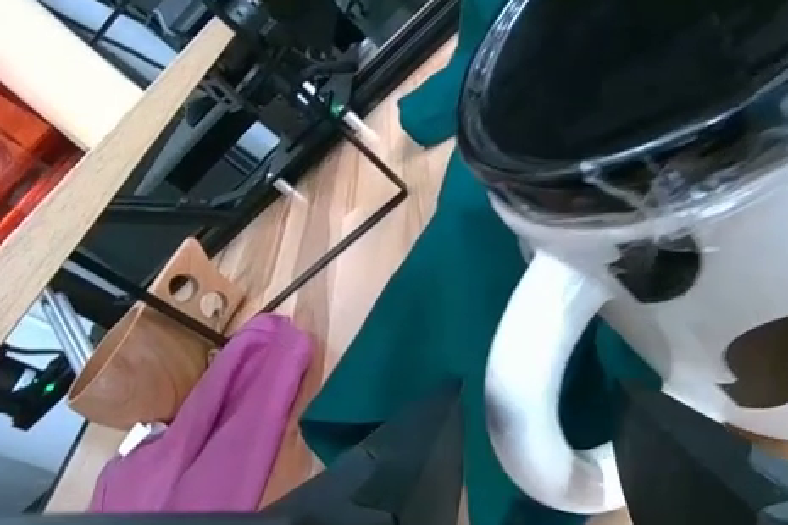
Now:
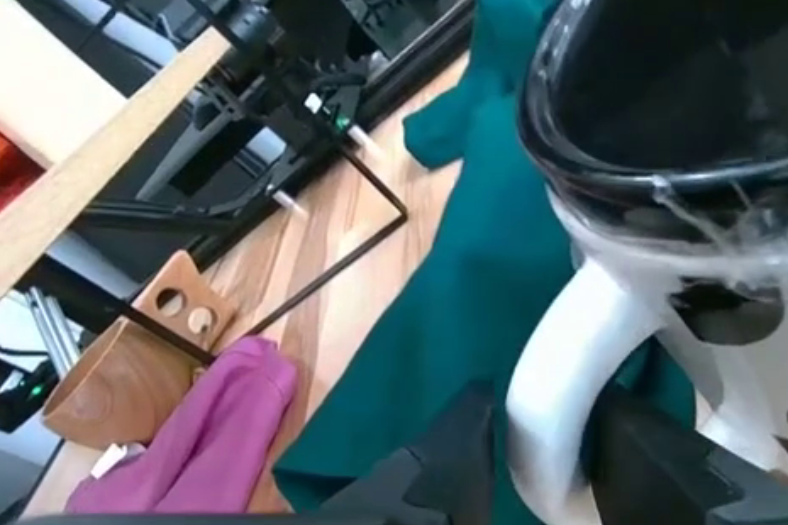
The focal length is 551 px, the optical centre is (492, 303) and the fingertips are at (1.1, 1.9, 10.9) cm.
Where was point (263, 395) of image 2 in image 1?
[282, 363]
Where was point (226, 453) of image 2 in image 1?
[249, 419]
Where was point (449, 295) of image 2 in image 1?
[450, 261]
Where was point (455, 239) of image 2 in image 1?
[452, 210]
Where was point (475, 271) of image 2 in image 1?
[473, 236]
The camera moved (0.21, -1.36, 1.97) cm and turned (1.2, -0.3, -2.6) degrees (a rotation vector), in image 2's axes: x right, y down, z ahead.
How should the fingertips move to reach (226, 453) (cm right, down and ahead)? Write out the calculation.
In image 1: (249, 419)
Lens distortion: small
Without the rotation = (249, 419) rotated by (-1.2, 0.3, 2.6) degrees = (246, 420)
Parallax in y = 420 − 453 = -33 px
Pixels from centre = 420 − 303 = 117 px
Depth = (focal length × move down − pixels from centre × move ahead) / parallax = (551 × (-1.36) − 117 × 1.97) / (-33) = (-749.36 − 230.49) / (-33) = -979.85 / (-33) = 29.7 cm
Right of the camera ≈ -14.5 cm
Down from the camera ≈ 8.1 cm
Offset = (right, down, depth) − fingertips = (-14.5, 8.1, 29.7) − (1.1, 1.9, 10.9) = (-15.6, 6.2, 18.8) cm
If I closed now, would that point be between the fingertips? no
